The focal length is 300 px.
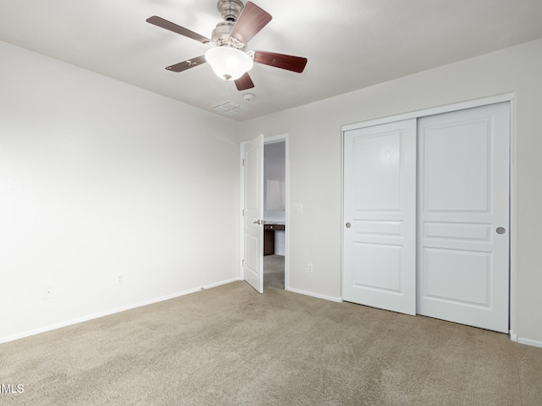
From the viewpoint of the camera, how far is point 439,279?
3051 mm

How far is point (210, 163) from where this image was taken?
4.22 metres

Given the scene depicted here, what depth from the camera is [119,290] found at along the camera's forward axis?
3.19m

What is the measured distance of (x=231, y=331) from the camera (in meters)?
2.72

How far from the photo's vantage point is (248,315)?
122 inches

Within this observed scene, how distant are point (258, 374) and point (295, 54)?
101 inches

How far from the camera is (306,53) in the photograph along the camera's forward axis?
2657 mm

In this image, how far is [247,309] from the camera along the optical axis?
10.7 feet

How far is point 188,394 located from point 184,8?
2504 millimetres

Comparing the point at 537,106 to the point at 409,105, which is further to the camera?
the point at 409,105

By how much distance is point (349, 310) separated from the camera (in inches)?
130

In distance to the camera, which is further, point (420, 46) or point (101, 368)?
point (420, 46)

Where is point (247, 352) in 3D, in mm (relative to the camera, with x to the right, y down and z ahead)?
(-188, 1160, 2314)

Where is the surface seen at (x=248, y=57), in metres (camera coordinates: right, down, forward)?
(-0.15, -0.93, 1.91)

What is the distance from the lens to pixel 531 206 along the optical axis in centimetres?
251

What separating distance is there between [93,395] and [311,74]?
3.15 metres

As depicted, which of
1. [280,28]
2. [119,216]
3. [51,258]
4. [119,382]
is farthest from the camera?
[119,216]

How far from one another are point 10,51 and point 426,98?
3811mm

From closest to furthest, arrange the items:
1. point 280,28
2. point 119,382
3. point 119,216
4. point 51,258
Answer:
point 119,382, point 280,28, point 51,258, point 119,216

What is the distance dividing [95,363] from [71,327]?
859mm

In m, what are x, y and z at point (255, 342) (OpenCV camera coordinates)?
(-0.13, 1.16, 2.50)

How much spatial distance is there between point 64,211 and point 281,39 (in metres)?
2.50
